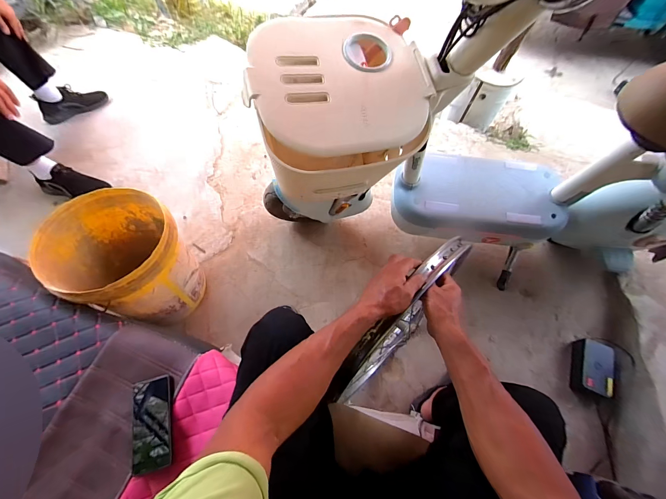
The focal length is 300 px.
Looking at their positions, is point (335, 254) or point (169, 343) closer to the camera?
point (169, 343)

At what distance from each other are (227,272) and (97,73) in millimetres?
1404

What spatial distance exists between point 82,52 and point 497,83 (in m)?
2.164

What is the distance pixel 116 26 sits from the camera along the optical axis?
1.829 metres

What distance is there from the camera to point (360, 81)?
1.683 ft

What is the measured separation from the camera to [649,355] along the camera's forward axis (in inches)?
36.89

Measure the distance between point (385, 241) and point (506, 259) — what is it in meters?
0.437

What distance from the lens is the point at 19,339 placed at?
0.633 meters

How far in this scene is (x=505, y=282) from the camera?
107.1cm

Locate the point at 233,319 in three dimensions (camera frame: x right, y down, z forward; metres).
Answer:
(-0.333, 0.234, 0.991)

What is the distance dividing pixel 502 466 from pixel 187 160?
143.4cm

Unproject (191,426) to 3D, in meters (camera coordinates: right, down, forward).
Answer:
(-0.276, 0.345, 0.576)

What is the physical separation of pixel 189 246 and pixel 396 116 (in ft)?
3.026

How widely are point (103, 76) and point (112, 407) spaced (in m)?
1.725

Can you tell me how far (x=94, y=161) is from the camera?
51.86 inches

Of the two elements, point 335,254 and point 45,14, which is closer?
point 335,254

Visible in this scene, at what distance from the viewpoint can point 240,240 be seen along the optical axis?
1.129 m

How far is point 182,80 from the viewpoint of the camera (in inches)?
63.04

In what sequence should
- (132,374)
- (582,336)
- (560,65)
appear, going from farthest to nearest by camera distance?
(560,65)
(582,336)
(132,374)

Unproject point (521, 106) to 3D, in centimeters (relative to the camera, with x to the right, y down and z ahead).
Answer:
(107.9, -82.3, 169.8)

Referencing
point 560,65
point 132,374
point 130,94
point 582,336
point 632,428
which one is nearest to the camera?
point 132,374

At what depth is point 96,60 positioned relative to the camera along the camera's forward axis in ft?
5.270

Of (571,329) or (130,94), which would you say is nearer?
(571,329)
